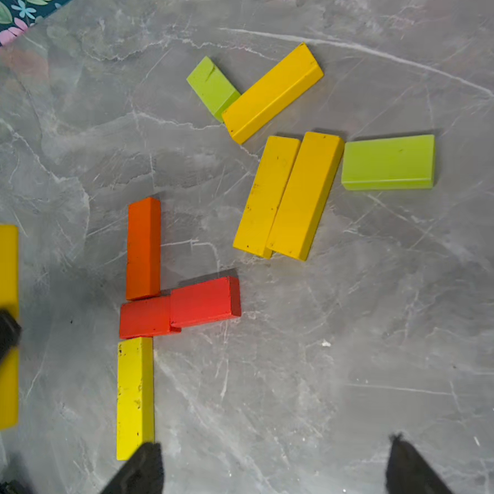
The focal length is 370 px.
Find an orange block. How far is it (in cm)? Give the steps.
Position in the image: (143, 248)
Edges: (143, 298), (145, 198)
Size in pixels = sqrt((145 - 143)**2 + (298 - 198)**2) = 100 px
Real size ~ 8.9 cm
Depth = focal length * real size / size in pixels = 370 * 8.9 / 100 = 32.9 cm
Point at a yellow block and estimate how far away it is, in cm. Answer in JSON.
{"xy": [135, 395], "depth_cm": 31.3}
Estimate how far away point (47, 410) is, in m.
0.384
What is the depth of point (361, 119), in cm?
28.3
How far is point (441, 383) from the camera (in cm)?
22.1
